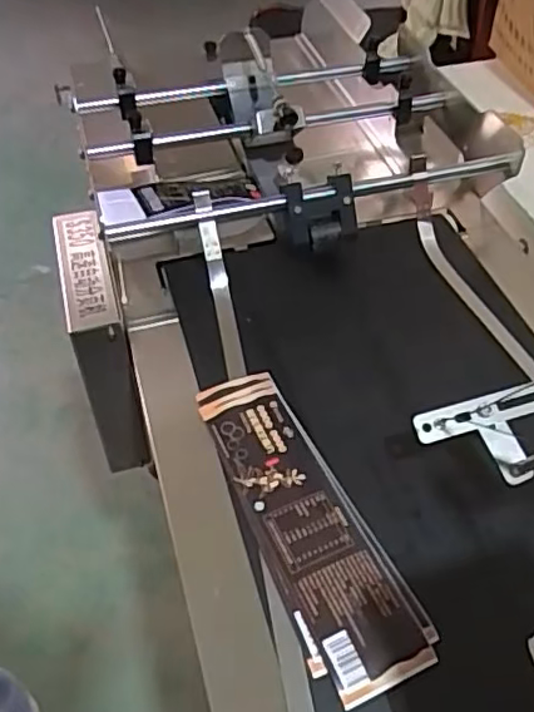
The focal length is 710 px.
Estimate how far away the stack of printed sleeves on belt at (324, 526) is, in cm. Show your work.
Endpoints: (221, 384), (394, 688)
Actual span ~ 24.9 cm
Span in pixels = sqrt((394 - 221)**2 + (688 - 384)**2) = 350 px
Distance = focal length * actual span / span in pixels = 710 * 24.9 / 350 = 50.5 cm
